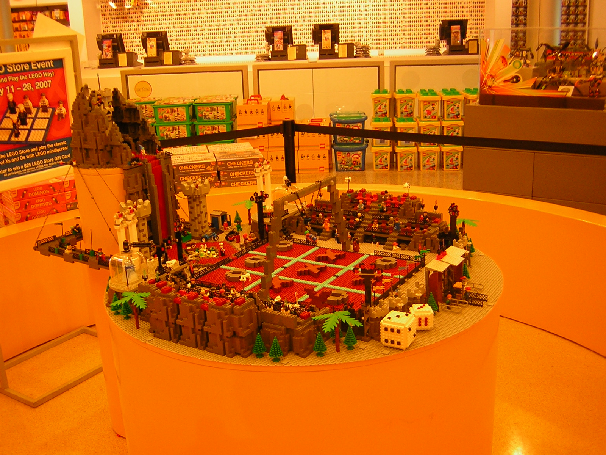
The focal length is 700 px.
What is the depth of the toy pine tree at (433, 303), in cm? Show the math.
Edges: (429, 292), (437, 311)
Real size ≈ 5.4 cm
Size in the image = √((437 − 429)² + (311 − 292)²) = 21 px
Depth = focal length × real size ÷ size in the image = 700 × 5.4 ÷ 21 = 180.0 cm
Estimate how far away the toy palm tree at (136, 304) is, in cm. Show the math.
Edges: (148, 292), (136, 328)
Real size ≈ 10.3 cm
Size in the image = √((148 − 136)² + (328 − 292)²) = 38 px
Depth = focal length × real size ÷ size in the image = 700 × 10.3 ÷ 38 = 189.7 cm
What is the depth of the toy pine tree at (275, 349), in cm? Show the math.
Edges: (275, 336), (275, 362)
Real size ≈ 6.2 cm
Size in the image = 362 − 336 = 26 px
Depth = focal length × real size ÷ size in the image = 700 × 6.2 ÷ 26 = 166.9 cm
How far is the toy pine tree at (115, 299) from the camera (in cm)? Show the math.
Edges: (115, 293), (114, 315)
Real size ≈ 6.3 cm
Size in the image = √((115 − 114)² + (315 − 293)²) = 22 px
Depth = focal length × real size ÷ size in the image = 700 × 6.3 ÷ 22 = 200.5 cm
